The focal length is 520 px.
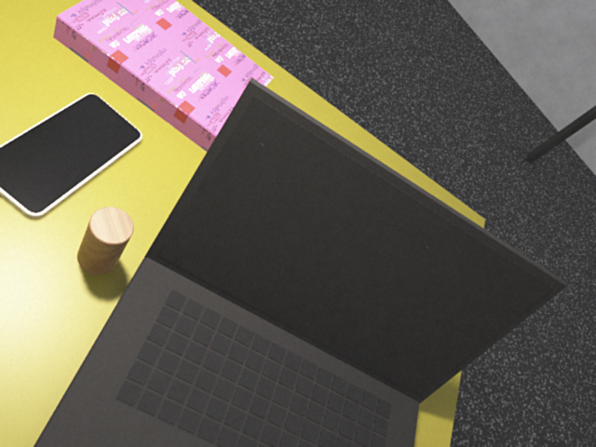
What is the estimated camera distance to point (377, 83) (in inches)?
93.69

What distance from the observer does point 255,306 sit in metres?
0.527

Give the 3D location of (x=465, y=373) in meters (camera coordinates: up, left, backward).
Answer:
(-0.512, -0.569, -1.781)

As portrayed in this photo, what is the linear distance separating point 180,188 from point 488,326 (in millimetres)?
352

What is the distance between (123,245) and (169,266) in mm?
69

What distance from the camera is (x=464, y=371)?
178.5 centimetres

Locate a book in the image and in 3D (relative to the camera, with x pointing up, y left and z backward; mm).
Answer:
(162, 60), at (191, 159, -614)

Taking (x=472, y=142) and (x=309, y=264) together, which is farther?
(x=472, y=142)

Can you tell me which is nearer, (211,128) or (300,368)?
(300,368)

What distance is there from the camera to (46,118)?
53.1 cm

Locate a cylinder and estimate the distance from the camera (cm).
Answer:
[104, 240], 43.6 cm

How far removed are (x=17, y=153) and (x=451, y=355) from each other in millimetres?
472

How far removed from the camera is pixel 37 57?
1.872 ft

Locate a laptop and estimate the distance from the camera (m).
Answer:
[294,301], 0.519 m

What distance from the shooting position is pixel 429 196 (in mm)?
445

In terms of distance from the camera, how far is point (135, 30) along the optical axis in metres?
0.616

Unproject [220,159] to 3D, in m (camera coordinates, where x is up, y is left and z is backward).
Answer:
(0.054, 0.066, -0.443)

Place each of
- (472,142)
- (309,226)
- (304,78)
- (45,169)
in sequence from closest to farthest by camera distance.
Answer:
(309,226)
(45,169)
(304,78)
(472,142)

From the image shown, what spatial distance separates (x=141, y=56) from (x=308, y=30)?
185.4 centimetres

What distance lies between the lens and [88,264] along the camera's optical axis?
0.471 meters

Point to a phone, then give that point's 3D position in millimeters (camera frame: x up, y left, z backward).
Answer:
[63, 154], at (69, 233, -521)
